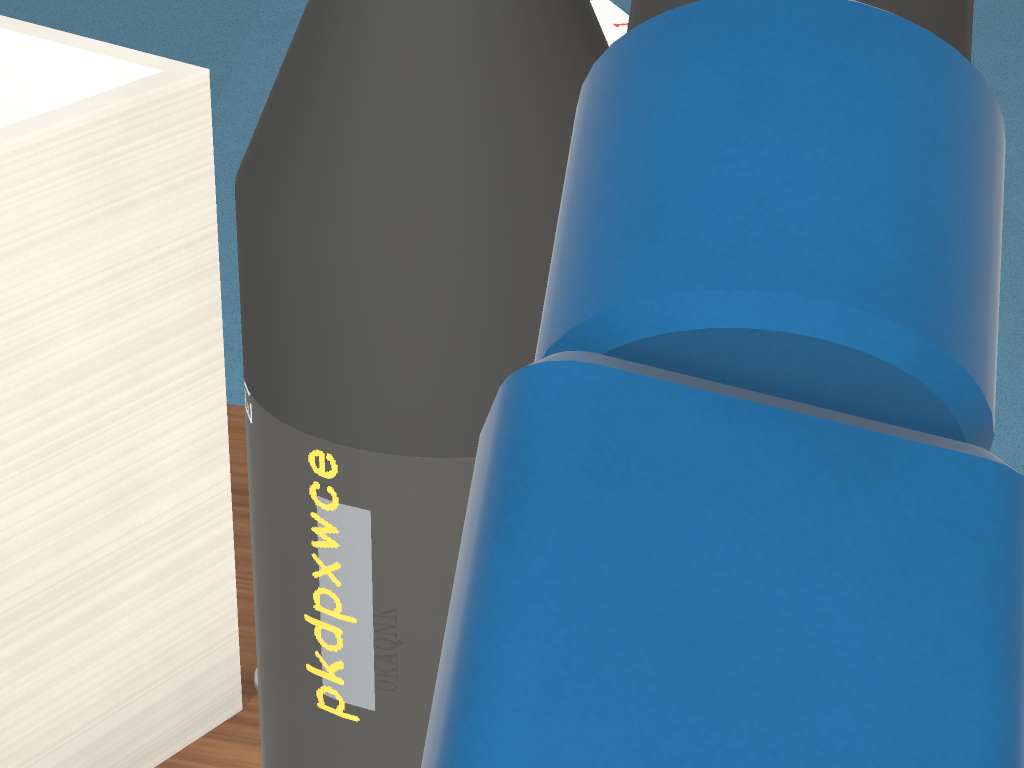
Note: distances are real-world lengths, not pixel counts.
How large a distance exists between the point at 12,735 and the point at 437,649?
15.5 centimetres

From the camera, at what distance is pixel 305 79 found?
386 mm

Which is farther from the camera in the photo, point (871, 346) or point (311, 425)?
point (311, 425)

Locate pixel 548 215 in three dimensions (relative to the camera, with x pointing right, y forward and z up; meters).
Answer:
(0.006, 0.379, 0.028)

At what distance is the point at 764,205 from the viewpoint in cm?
25.7

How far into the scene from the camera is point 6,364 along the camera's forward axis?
1.605 feet

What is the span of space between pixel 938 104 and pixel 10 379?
0.272 meters

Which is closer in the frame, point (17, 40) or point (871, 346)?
point (871, 346)

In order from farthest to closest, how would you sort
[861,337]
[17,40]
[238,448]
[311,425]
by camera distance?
1. [238,448]
2. [17,40]
3. [311,425]
4. [861,337]

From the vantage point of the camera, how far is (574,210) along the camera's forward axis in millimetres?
276

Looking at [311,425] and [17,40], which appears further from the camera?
[17,40]

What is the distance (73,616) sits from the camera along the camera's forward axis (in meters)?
0.528

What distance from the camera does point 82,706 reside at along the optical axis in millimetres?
539

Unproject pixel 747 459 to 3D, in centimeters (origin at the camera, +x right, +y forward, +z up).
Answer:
(2.6, 25.3, -0.8)

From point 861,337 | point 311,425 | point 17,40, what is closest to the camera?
point 861,337

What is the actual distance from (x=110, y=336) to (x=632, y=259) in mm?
273

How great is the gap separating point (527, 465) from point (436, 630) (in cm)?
16.1

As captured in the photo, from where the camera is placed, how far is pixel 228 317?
7.812ft

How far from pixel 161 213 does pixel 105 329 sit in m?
0.029

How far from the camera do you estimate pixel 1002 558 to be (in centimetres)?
25.5

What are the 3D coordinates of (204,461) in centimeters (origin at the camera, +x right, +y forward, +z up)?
(-7.3, 55.1, -1.8)

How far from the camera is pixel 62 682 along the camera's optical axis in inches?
20.90
